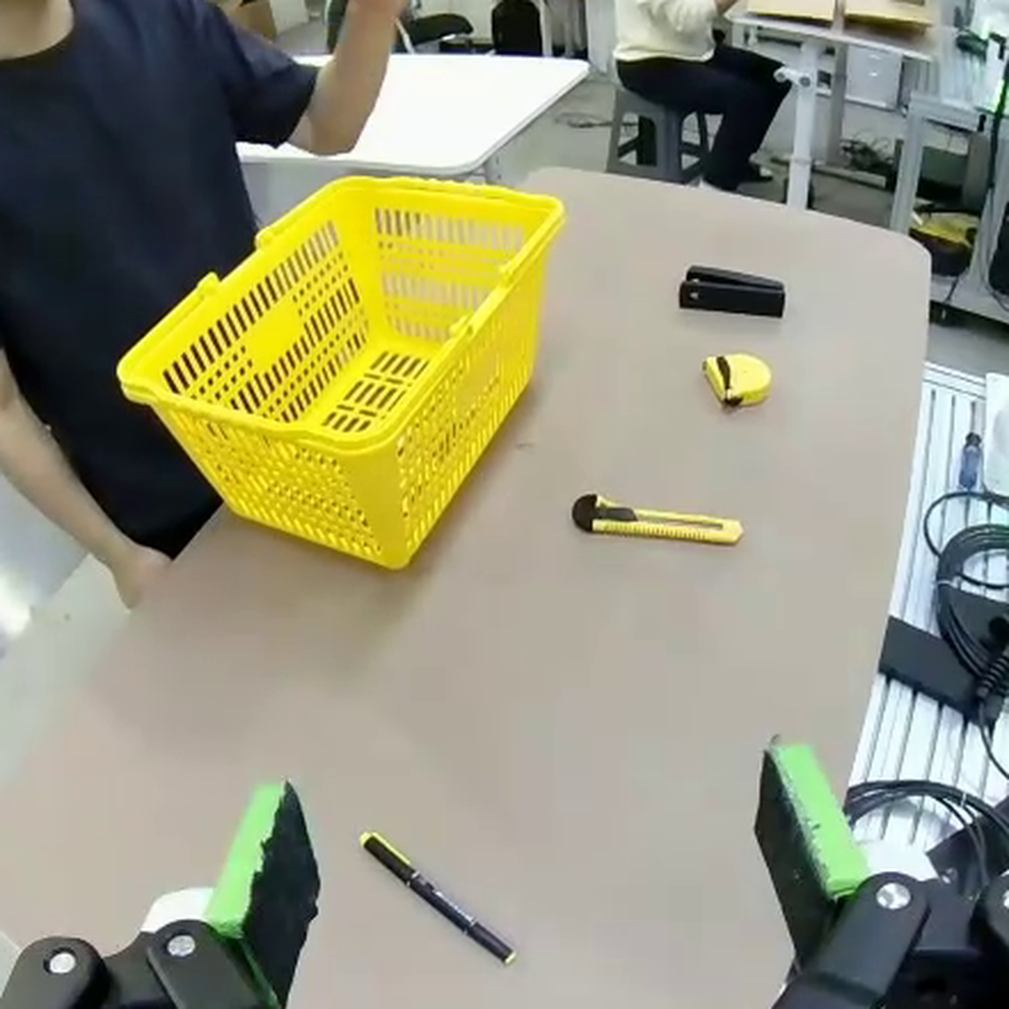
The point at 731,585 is 0.000 m above the work surface.
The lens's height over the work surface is 0.544 m.
